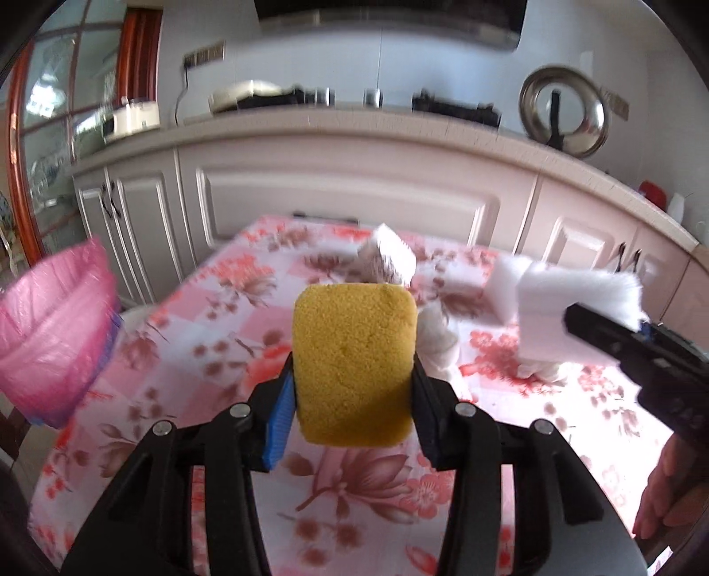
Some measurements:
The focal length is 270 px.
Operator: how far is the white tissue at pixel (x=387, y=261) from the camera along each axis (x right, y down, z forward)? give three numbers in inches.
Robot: (1.5, -1.3, 11.8)
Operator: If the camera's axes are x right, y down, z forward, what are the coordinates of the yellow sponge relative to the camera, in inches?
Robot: (0.0, 0.6, 3.9)
